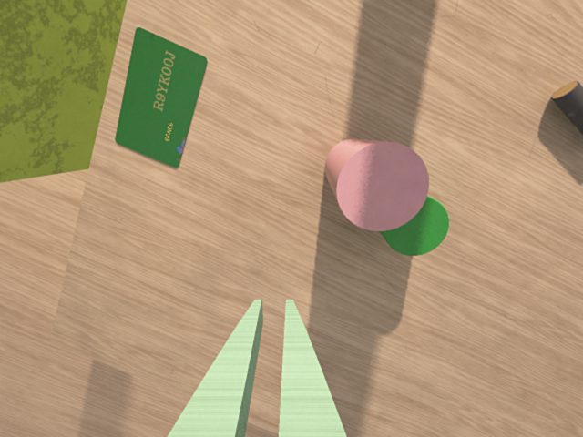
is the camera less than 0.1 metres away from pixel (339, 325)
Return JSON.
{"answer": false}
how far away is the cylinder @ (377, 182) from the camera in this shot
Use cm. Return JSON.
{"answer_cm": 12.1}
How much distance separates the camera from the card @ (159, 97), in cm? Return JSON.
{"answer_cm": 19.8}
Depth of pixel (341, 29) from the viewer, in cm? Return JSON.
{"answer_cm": 17.8}
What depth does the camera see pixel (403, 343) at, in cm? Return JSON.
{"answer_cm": 25.4}
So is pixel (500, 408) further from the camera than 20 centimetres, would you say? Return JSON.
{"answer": true}
